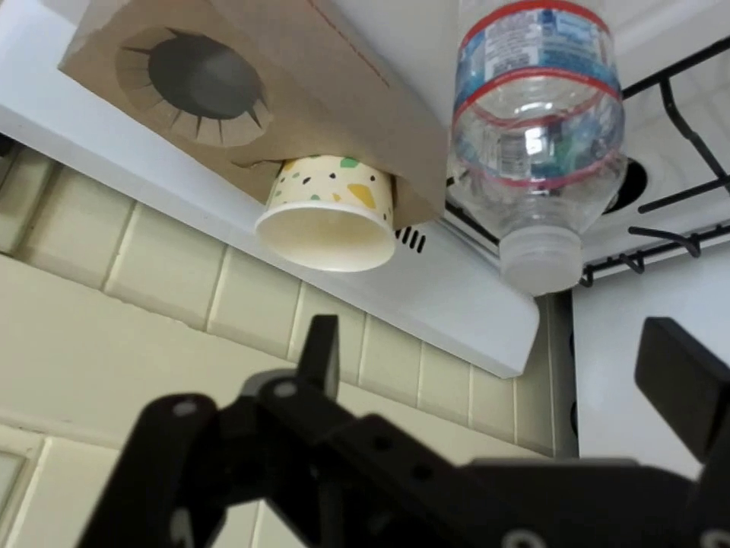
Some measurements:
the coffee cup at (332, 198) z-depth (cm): 32
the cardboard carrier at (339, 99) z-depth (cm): 31
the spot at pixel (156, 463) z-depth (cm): 9
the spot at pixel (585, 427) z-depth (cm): 66
